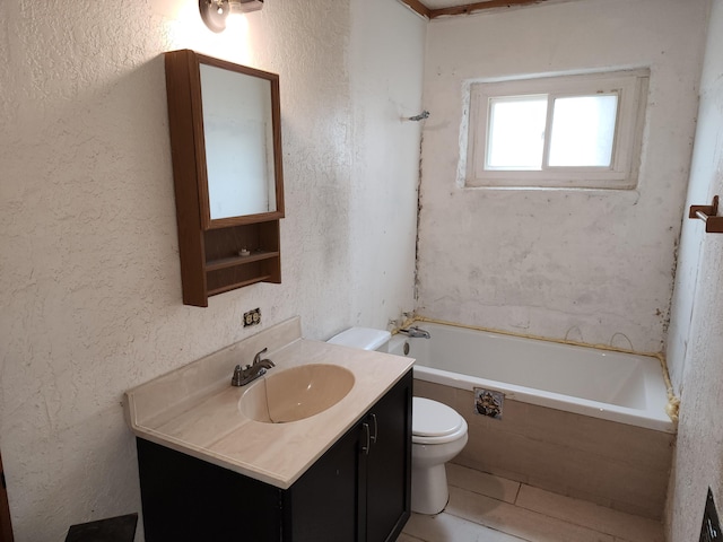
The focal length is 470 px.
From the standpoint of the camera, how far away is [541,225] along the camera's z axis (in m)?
2.89

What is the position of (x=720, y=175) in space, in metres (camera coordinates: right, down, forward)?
(1.25, -0.33, 1.64)

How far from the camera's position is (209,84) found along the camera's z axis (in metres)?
1.39

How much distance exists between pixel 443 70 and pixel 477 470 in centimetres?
238

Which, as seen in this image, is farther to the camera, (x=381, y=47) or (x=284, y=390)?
(x=381, y=47)

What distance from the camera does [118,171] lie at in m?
1.25

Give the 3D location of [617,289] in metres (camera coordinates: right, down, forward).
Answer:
(1.50, 0.11, 2.75)

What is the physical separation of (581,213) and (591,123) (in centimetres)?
54

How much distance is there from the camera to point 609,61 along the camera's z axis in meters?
2.58

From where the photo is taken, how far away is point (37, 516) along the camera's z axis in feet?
3.73

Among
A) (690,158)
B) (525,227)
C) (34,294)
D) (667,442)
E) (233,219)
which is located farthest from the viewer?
(525,227)

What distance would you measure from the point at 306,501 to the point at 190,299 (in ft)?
2.24

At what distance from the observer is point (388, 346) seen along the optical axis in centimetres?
249

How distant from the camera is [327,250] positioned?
222 cm

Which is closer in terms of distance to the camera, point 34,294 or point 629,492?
point 34,294

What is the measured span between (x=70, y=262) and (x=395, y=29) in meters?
2.18

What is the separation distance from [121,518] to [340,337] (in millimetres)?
1276

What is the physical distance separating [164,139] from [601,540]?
7.47 feet

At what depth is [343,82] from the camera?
7.25ft

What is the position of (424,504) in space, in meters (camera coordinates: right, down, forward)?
(0.28, 1.05, 2.12)

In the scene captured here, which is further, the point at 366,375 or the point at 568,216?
the point at 568,216

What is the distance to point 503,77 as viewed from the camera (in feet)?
9.42

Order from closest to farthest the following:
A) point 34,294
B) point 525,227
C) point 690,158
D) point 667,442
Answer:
point 34,294 → point 667,442 → point 690,158 → point 525,227
